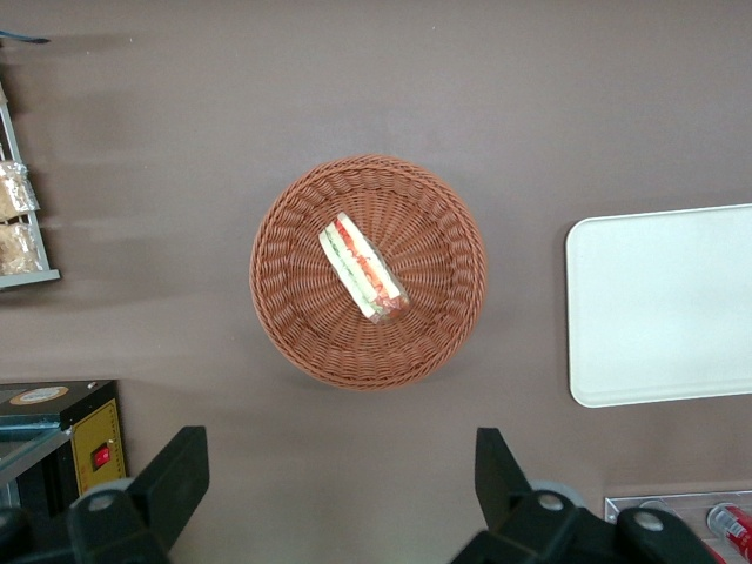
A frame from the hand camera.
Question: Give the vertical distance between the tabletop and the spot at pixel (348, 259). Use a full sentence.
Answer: Measured up from the tabletop, the spot at pixel (348, 259) is at 8.2 cm.

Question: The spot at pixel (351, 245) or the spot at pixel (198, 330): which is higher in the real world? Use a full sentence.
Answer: Of the spot at pixel (351, 245) and the spot at pixel (198, 330), the spot at pixel (351, 245) is higher.

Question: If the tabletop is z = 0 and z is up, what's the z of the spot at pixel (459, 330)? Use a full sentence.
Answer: Measured up from the tabletop, the spot at pixel (459, 330) is at 4.9 cm.

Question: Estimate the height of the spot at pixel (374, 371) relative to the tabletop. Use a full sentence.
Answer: The spot at pixel (374, 371) is 3.6 cm above the tabletop.

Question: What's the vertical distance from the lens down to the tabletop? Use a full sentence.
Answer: The camera is 61.9 cm above the tabletop.

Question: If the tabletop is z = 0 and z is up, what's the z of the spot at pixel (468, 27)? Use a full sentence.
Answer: Measured up from the tabletop, the spot at pixel (468, 27) is at 0.0 cm.

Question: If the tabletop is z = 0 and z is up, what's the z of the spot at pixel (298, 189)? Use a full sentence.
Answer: The spot at pixel (298, 189) is 5.8 cm above the tabletop.

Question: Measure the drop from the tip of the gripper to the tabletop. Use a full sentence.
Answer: To bring its tips level with the tabletop, the hand must descend 46.4 cm.

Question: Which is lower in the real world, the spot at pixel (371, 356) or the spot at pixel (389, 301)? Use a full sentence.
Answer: The one that's lower is the spot at pixel (371, 356).

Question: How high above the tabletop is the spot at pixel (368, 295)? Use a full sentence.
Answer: Measured up from the tabletop, the spot at pixel (368, 295) is at 12.0 cm.

